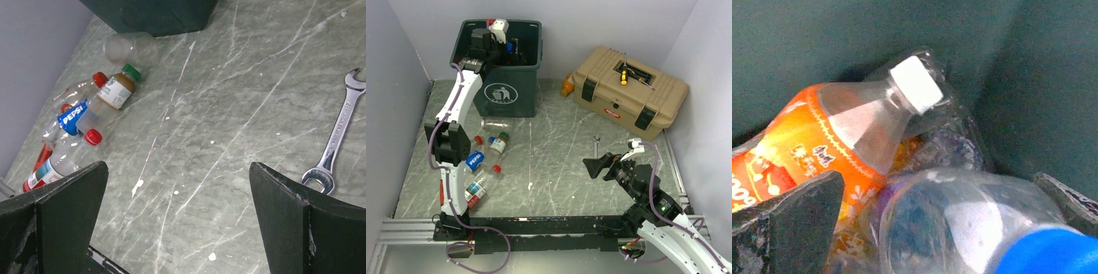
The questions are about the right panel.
I need to move sideways to line up with the orange-labelled bottle seen at column 819, row 145, and the move is 69 mm left.
The orange-labelled bottle seen at column 819, row 145 lies ahead of the gripper tips, along the gripper axis, by 33 mm.
